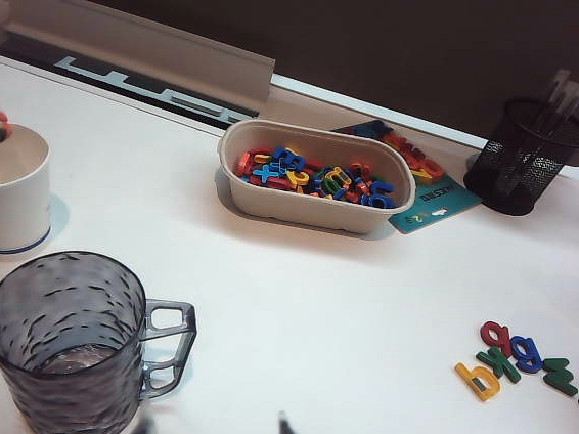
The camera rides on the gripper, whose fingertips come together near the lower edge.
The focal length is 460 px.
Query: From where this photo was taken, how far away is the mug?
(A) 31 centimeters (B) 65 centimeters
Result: A
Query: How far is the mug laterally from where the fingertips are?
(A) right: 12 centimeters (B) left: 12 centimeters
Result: B
